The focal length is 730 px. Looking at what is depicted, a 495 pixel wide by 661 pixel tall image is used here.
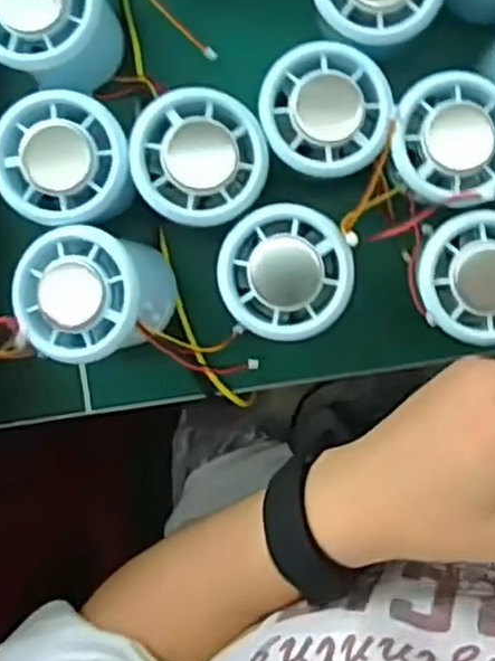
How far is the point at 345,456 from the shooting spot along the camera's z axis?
0.310m

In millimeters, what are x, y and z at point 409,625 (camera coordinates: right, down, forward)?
(65, 115, 299)

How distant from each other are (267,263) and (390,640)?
0.154 meters

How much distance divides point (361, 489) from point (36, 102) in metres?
0.210

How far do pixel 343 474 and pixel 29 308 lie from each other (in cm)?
15.0

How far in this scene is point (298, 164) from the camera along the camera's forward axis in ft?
1.024

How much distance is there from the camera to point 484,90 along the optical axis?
30.3 cm

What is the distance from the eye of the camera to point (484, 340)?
1.027 feet

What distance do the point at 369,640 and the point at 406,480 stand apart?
0.064 metres

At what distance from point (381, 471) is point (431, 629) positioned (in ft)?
0.215

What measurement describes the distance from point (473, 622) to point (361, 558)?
0.054 meters

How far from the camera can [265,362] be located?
1.232 feet

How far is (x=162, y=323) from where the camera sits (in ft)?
1.134

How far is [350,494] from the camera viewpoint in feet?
0.985

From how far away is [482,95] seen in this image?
0.304 m

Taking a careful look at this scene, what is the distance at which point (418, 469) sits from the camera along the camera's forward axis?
0.276 m

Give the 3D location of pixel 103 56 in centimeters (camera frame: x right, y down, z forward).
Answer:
(-7.0, -13.5, 35.3)

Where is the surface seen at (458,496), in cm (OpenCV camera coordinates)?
(7.5, 5.7, 26.1)
